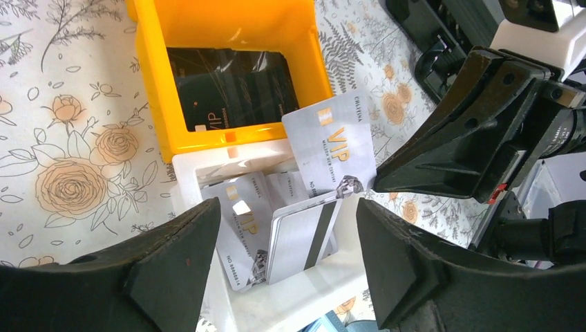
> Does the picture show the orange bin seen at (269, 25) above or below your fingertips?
Above.
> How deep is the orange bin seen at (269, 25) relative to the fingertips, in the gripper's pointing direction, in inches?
7.4 inches.
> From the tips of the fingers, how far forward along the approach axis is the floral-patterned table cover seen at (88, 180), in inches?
1.7 inches.
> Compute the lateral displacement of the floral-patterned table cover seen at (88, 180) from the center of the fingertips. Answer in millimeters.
Left 141 millimeters.
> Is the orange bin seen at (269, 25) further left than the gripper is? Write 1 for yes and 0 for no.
1
